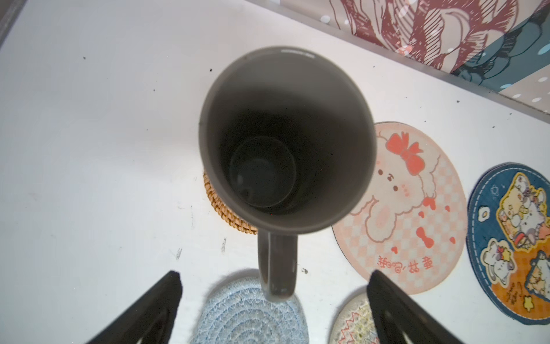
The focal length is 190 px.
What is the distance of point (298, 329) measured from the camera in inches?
7.37

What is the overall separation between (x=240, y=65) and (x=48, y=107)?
211 mm

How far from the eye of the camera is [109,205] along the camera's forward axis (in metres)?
0.173

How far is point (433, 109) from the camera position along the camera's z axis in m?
0.255

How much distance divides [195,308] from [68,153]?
173mm

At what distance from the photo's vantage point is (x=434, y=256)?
8.85 inches

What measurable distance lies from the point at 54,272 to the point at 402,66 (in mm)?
416

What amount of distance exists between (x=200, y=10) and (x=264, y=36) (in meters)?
0.074

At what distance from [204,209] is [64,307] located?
0.419 ft

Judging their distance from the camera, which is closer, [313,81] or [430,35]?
[313,81]

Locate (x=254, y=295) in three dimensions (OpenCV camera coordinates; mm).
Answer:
(-19, 106, 182)

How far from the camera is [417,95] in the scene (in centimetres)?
25.3

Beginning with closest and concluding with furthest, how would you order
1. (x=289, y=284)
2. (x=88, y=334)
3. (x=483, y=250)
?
1. (x=289, y=284)
2. (x=88, y=334)
3. (x=483, y=250)

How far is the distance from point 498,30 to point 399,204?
0.761 ft

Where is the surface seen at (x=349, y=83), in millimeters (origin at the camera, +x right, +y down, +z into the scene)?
(36, -40, 94)

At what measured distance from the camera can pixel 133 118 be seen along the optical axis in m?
0.186

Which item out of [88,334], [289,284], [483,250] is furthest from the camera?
[483,250]

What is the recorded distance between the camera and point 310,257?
7.90 inches

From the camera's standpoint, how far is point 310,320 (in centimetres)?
19.2

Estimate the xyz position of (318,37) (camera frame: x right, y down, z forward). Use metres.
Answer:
(0.053, -0.154, 0.237)

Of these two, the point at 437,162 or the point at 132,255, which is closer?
the point at 132,255

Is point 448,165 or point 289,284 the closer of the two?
point 289,284

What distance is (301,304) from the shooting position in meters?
0.193
